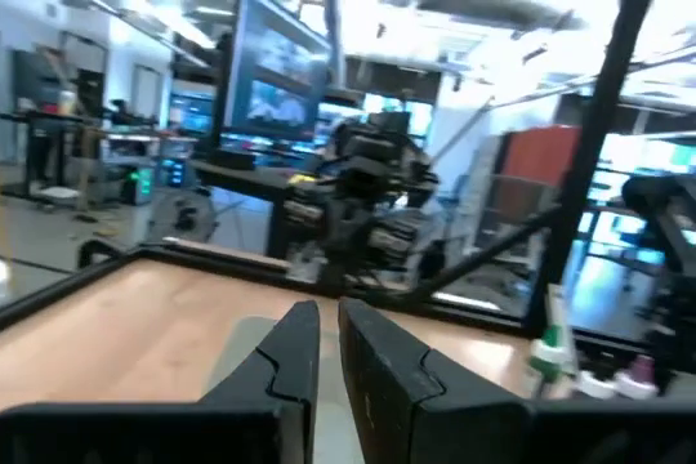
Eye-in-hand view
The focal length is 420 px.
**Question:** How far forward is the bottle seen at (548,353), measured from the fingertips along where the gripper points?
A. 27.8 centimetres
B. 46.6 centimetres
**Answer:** A

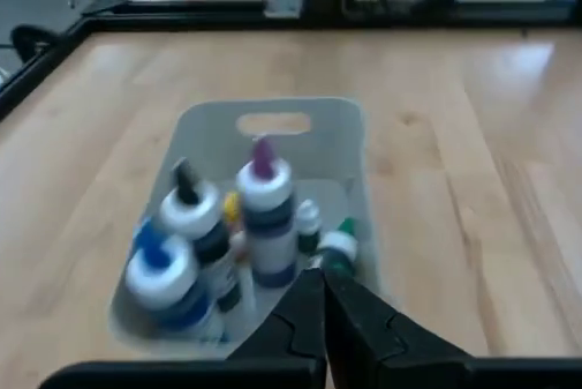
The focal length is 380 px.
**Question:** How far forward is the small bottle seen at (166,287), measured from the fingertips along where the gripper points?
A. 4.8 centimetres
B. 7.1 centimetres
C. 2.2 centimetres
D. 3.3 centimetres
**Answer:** A

